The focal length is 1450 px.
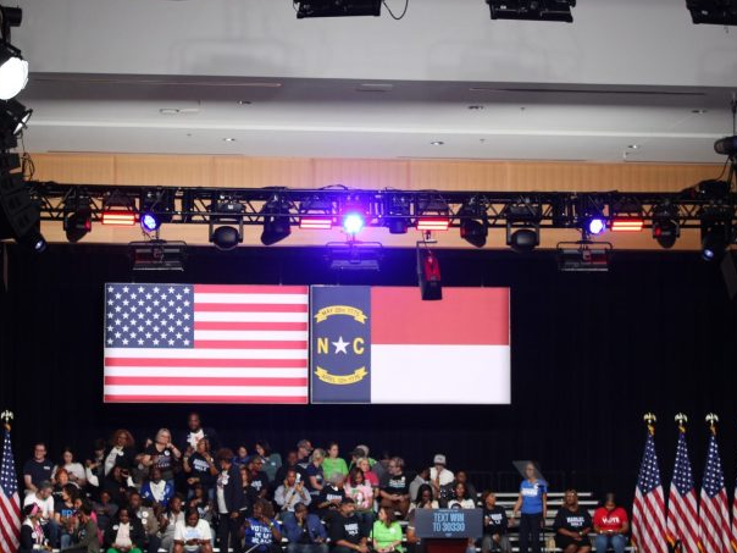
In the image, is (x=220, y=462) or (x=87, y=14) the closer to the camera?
(x=87, y=14)

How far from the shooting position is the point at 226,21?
1356 cm

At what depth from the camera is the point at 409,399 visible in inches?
821

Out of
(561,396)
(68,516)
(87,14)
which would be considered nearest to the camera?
(87,14)

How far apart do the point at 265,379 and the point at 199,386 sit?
942mm

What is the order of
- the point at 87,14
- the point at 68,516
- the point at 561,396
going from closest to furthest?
1. the point at 87,14
2. the point at 68,516
3. the point at 561,396

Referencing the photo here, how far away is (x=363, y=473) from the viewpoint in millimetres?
19688

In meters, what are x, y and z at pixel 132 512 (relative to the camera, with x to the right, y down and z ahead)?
(-3.02, 3.01, 18.45)

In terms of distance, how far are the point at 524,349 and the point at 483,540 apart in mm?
3608

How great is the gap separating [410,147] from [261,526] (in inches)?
206

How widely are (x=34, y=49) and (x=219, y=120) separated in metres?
3.97

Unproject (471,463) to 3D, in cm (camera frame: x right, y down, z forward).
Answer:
(154, 279, 2171)

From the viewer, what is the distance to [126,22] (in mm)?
13473

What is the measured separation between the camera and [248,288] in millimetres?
20612

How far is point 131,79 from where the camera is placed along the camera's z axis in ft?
46.1

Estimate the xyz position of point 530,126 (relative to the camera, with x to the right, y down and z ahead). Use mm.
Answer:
(1939, -1801, 17507)

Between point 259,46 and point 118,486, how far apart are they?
786 centimetres

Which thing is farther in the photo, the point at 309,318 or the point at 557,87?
the point at 309,318

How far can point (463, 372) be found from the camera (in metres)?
21.0

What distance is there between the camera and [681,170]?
2041 centimetres

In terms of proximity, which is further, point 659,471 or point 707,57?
point 659,471

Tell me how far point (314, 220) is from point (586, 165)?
16.4 feet

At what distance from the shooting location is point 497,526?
1946cm
